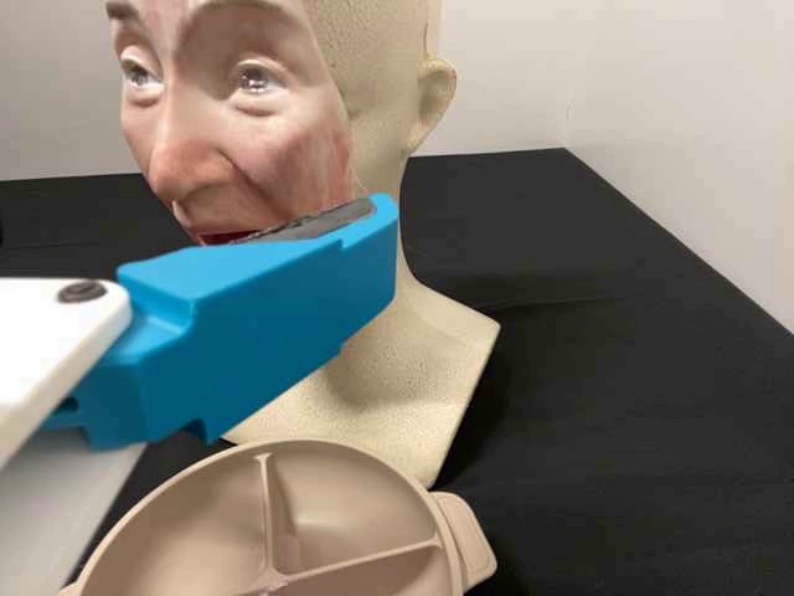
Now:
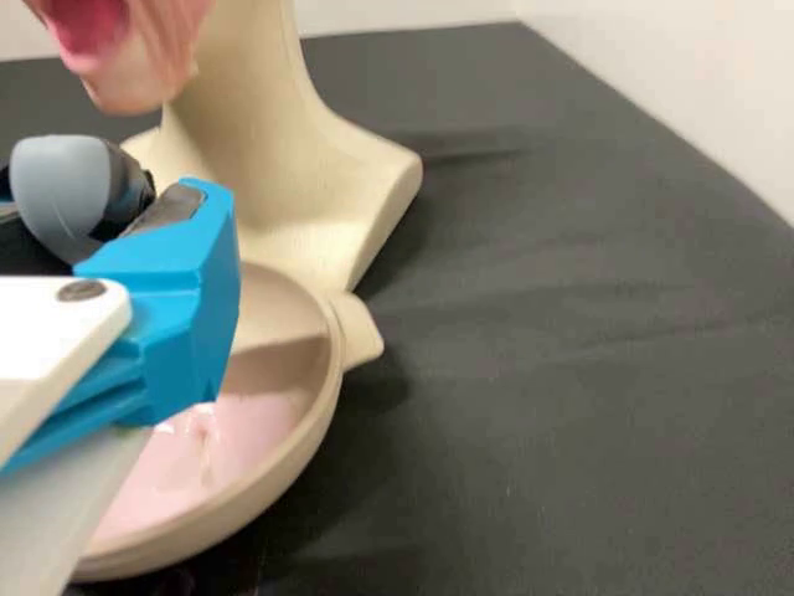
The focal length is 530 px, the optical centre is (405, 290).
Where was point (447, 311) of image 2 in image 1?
[542, 497]
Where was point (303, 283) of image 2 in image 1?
[411, 483]
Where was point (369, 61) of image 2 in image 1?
[426, 192]
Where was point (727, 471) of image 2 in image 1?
out of view
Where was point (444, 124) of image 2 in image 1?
[508, 267]
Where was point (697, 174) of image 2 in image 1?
[773, 338]
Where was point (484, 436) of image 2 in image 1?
out of view
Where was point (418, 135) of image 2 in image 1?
[484, 279]
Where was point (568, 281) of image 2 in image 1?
[663, 465]
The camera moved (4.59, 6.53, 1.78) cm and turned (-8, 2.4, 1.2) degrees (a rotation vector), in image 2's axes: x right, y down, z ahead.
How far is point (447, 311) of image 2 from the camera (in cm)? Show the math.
Same point in image 1: (542, 497)
Lens distortion: small
Without the rotation = (542, 497) rotated by (8, -2.4, -1.2) degrees = (517, 412)
Disparity in y = 412 - 311 = 101 px
Pixels from centre = 412 - 290 = 122 px
Depth = (focal length · move down - pixels from centre · move ahead) / disparity = (530 · 6.53 - 122 · 1.78) / 101 = (3460.9 - 217.16) / 101 = 3243.74 / 101 = 32.1 cm
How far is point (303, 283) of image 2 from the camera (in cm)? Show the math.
Same point in image 1: (411, 483)
Lens distortion: small
Without the rotation = (411, 483) rotated by (8, -2.4, -1.2) degrees = (392, 403)
Disparity in y = 403 - 283 = 120 px
Pixels from centre = 403 - 290 = 113 px
Depth = (focal length · move down - pixels from centre · move ahead) / disparity = (530 · 6.53 - 113 · 1.78) / 120 = (3460.9 - 201.14) / 120 = 3259.76 / 120 = 27.2 cm
